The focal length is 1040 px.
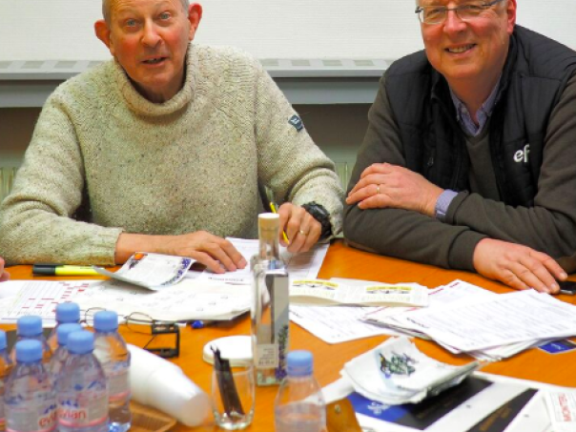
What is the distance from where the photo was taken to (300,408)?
4.29ft

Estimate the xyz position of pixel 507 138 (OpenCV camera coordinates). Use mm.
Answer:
(521, -183, 2449)

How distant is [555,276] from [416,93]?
0.64m

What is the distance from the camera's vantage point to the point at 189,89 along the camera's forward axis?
263cm

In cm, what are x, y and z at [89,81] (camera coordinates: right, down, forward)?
(-50, -34, 265)

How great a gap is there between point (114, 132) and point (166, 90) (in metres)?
0.16

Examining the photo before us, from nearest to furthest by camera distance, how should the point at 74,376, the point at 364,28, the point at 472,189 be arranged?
the point at 74,376 → the point at 472,189 → the point at 364,28

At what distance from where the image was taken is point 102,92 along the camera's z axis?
264 cm

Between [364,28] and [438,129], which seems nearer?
[438,129]

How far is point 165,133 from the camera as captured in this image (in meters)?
2.64

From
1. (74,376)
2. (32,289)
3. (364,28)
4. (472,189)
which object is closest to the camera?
(74,376)

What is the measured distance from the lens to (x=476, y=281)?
7.18 feet

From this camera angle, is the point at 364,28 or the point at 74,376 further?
the point at 364,28

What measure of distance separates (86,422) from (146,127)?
4.50 ft

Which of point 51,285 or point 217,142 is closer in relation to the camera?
point 51,285

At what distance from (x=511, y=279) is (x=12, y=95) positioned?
1.79m

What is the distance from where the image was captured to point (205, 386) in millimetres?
1639

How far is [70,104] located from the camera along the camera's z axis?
263 centimetres

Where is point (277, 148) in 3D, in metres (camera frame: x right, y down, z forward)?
(-0.03, -0.18, 2.73)

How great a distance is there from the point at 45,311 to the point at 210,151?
0.83 metres

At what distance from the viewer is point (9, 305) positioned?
78.7 inches

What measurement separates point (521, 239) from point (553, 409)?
816mm

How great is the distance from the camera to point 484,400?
5.08ft
